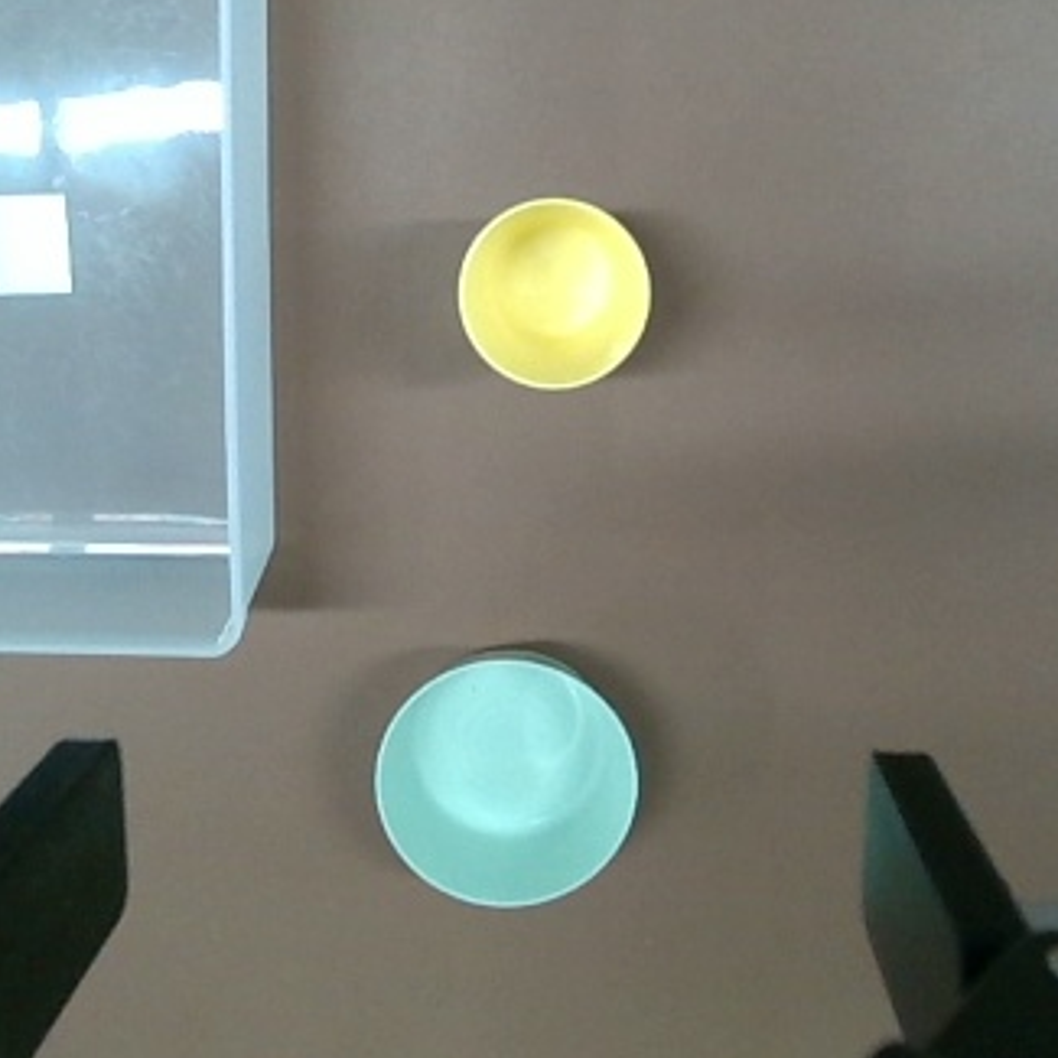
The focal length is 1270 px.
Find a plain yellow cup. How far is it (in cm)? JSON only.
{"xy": [555, 284], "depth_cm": 58.7}
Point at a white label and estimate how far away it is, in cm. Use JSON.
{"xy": [27, 226], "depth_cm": 58.2}
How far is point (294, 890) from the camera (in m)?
0.625
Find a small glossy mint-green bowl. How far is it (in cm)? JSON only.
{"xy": [506, 756], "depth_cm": 61.8}
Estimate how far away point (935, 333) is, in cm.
59.6
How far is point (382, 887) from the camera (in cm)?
62.6
